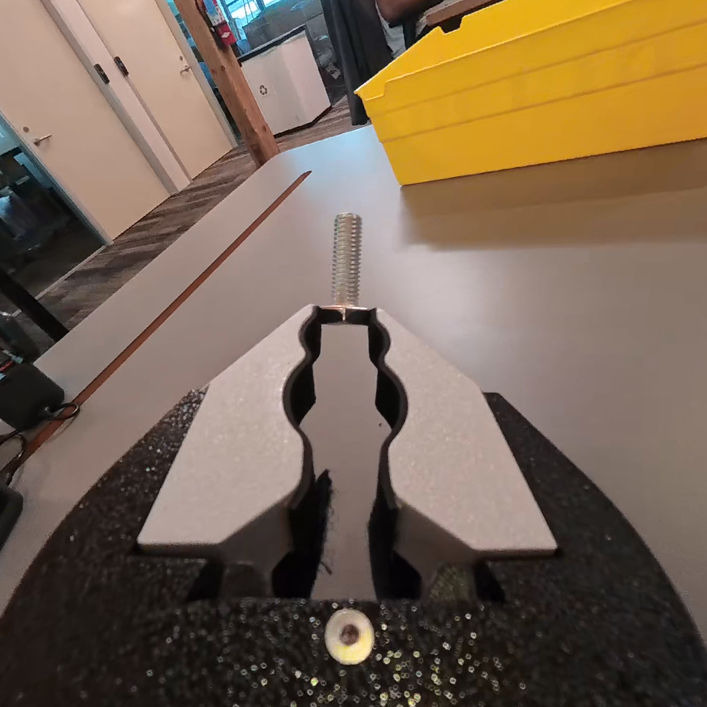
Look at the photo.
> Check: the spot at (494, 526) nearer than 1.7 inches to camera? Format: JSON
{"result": false}
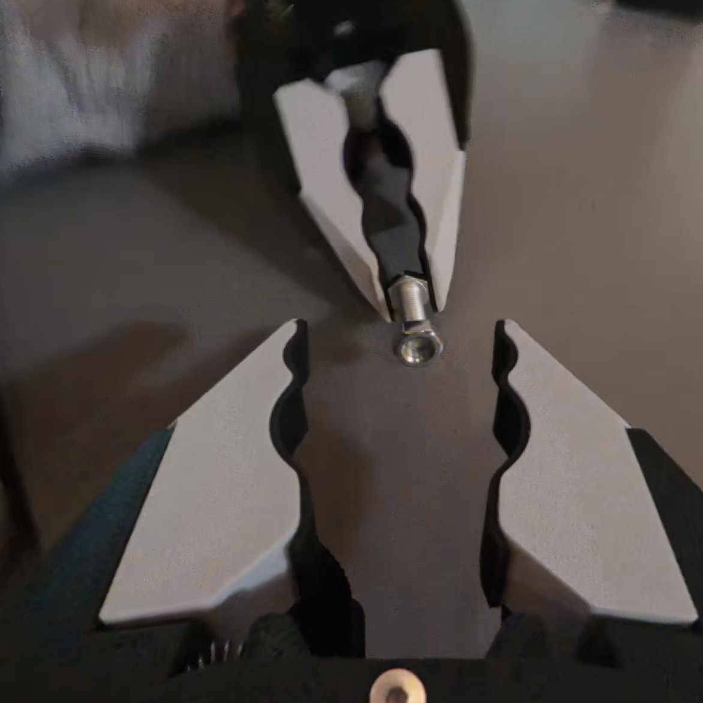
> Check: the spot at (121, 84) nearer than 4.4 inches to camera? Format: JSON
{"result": false}
